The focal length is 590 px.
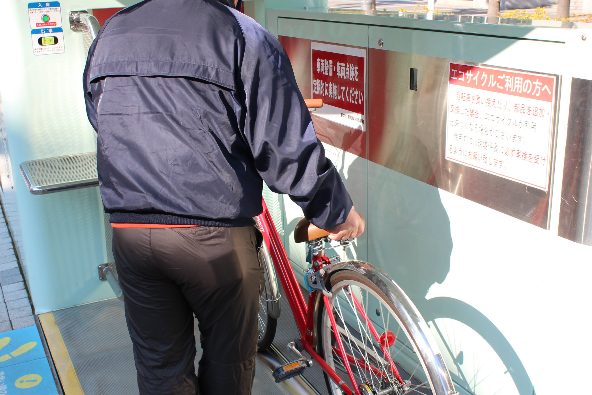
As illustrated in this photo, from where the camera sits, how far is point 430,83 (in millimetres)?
2420

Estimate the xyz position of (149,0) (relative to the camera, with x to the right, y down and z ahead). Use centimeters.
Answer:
(-45, -61, 183)

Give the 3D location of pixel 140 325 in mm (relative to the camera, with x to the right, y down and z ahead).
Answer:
(-544, 447, 2073)

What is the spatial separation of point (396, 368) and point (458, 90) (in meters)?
1.08

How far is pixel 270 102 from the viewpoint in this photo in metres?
1.71

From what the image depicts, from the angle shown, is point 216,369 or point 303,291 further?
point 303,291

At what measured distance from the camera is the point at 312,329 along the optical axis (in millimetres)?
2576

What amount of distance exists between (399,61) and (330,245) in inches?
33.4

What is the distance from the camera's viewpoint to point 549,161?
1.99m

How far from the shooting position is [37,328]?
346 centimetres

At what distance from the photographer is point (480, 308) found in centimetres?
240

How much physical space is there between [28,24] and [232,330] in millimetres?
2135

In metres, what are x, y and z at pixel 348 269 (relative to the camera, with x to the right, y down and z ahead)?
(0.20, 0.27, 2.24)

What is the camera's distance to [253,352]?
2165 millimetres

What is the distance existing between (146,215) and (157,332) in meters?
0.47

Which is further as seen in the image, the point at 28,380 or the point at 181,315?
the point at 28,380

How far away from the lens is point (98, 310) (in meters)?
3.63

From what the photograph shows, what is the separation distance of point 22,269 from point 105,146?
9.19 feet

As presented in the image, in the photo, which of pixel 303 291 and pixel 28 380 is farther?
pixel 303 291

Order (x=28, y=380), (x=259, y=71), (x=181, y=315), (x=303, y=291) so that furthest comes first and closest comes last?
(x=303, y=291) > (x=28, y=380) > (x=181, y=315) > (x=259, y=71)

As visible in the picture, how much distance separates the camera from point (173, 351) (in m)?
2.12

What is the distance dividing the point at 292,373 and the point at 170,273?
2.93ft

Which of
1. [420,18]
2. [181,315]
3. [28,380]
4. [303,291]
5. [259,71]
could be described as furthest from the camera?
[303,291]
